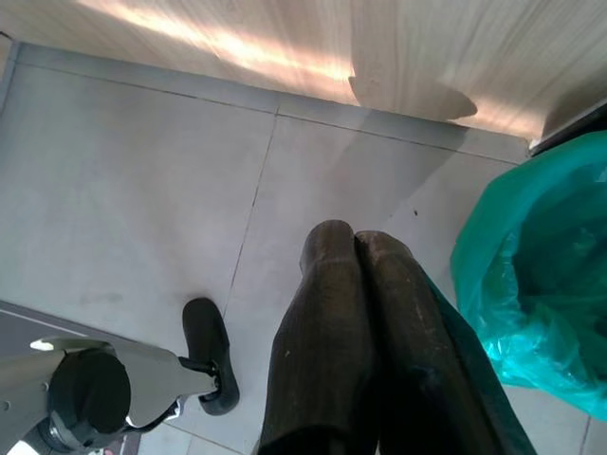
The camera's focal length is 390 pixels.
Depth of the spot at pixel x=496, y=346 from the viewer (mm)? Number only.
352
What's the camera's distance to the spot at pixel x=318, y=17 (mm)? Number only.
388
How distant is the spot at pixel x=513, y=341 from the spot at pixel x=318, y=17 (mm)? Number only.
360
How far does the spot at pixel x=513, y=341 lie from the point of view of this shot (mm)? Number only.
333
